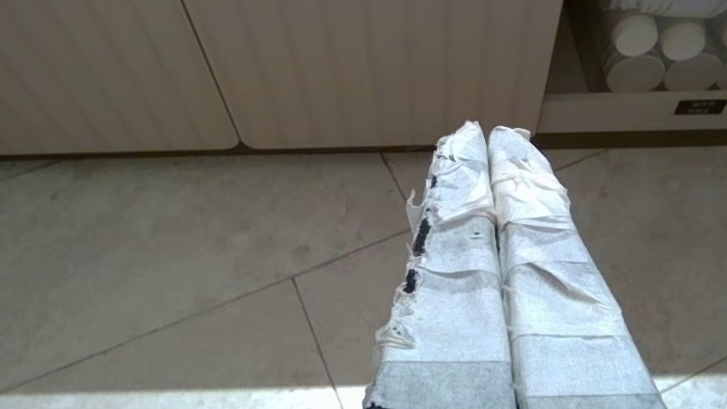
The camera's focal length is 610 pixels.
depth of pixel [227, 229]: 879 millimetres
proximity winner pixel [350, 381] vs pixel [16, 170]: pixel [350, 381]
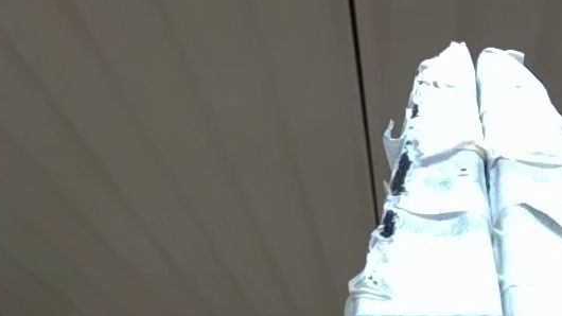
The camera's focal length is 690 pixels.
depth of pixel [49, 4]: 370 millimetres
proximity winner pixel [127, 90] vs pixel [188, 9]: pixel [188, 9]
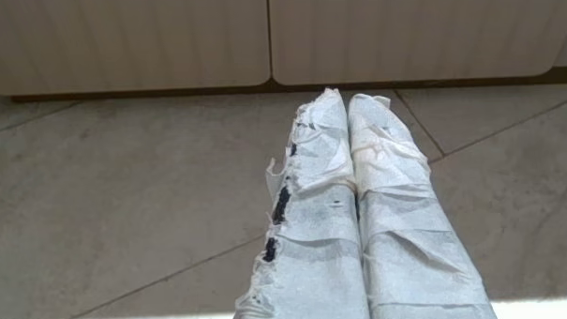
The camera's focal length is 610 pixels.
depth of pixel [86, 72]: 867 millimetres
proximity winner pixel [61, 107] vs pixel [178, 44]: pixel [178, 44]
